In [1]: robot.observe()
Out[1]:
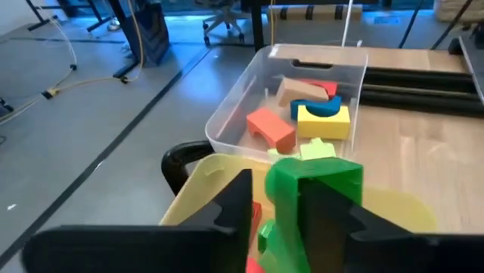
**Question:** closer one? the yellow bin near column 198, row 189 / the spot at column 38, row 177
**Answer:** The yellow bin near column 198, row 189 is closer.

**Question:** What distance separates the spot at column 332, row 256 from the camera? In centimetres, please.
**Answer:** 7 cm.

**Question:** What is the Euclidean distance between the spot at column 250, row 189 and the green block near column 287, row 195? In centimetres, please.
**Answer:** roughly 2 cm

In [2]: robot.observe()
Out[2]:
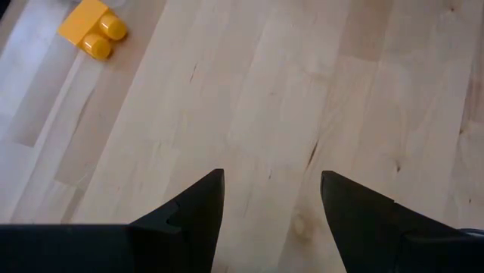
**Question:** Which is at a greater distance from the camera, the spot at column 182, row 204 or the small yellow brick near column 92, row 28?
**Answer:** The small yellow brick near column 92, row 28 is further.

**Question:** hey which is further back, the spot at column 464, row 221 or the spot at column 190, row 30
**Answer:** I think the spot at column 190, row 30.

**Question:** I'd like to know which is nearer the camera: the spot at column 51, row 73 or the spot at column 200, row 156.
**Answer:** The spot at column 200, row 156 is nearer.

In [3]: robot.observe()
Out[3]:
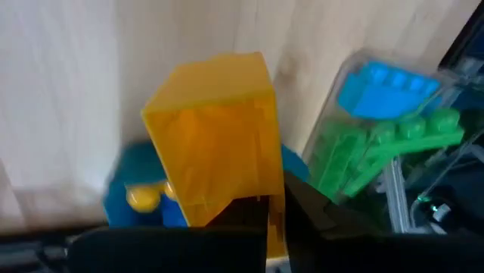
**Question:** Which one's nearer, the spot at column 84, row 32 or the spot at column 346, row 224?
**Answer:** It looks like the spot at column 346, row 224 is nearer.

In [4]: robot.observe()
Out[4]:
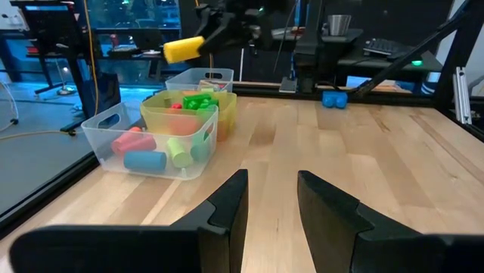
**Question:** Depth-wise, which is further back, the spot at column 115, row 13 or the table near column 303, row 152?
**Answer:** Looks like the spot at column 115, row 13.

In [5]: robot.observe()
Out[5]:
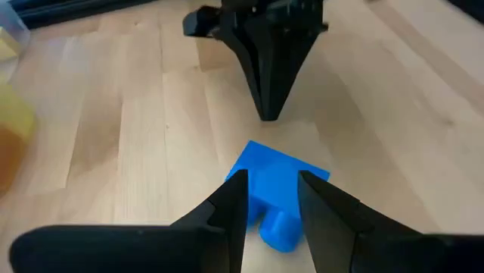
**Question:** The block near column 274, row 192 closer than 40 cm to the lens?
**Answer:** Yes.

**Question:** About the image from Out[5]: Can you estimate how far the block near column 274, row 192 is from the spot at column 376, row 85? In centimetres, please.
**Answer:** About 17 cm, straight-line.

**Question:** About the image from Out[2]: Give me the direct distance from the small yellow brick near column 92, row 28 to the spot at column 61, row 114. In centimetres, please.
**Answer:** 12 cm

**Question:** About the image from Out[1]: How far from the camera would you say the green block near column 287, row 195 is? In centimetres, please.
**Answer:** That's 10 cm.

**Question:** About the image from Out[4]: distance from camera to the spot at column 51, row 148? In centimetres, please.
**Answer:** Estimated at 222 cm.

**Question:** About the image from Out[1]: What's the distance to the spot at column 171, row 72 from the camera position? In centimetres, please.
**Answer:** Maybe 231 cm.

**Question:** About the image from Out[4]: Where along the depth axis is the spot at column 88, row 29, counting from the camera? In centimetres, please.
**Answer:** I'd estimate 193 cm.

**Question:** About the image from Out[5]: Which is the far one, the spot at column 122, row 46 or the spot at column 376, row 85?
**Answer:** The more distant is the spot at column 122, row 46.

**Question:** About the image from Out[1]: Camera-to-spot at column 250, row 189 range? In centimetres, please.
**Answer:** Close to 9 cm.

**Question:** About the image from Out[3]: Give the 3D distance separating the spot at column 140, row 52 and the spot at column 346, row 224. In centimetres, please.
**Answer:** The distance is about 20 cm.

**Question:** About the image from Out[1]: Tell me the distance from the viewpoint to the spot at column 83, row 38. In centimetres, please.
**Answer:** Depth: 335 cm.

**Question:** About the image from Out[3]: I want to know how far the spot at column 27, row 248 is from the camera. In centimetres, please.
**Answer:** The camera is 27 cm from the spot at column 27, row 248.

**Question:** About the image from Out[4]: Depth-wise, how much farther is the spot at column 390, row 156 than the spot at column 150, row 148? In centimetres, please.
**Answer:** Around 7 cm deeper.

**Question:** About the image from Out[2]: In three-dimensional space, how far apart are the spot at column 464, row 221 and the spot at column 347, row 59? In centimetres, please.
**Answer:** It's about 20 cm.

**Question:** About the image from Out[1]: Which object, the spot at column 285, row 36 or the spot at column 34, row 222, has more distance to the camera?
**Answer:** Looks like the spot at column 285, row 36.

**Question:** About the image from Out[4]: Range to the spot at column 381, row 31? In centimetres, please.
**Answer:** Approximately 177 cm.

